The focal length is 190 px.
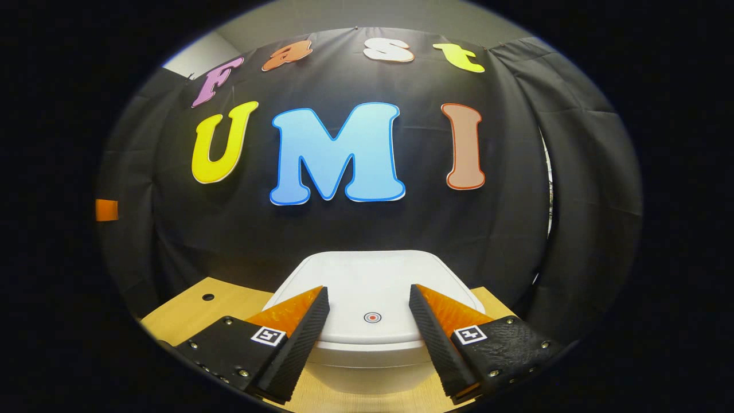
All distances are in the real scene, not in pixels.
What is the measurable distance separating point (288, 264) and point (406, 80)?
72.9cm

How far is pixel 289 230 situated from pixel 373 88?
518 millimetres

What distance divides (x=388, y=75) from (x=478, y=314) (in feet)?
2.143

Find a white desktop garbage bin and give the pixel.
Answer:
(372, 287)

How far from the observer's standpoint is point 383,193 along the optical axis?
0.432 meters

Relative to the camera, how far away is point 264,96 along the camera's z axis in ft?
1.339

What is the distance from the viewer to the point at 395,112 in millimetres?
418

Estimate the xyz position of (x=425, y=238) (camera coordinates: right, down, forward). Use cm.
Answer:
(15.5, 8.3, 47.5)

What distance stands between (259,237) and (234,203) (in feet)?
0.469

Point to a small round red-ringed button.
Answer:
[372,316]

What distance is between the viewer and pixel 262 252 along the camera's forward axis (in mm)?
461

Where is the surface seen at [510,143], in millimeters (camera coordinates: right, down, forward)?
(480, -262, 432)

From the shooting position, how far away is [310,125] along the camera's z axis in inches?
16.36

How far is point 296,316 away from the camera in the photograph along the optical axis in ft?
0.304

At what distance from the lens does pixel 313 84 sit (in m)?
0.414

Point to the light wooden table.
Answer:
(183, 313)

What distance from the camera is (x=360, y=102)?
0.423 meters
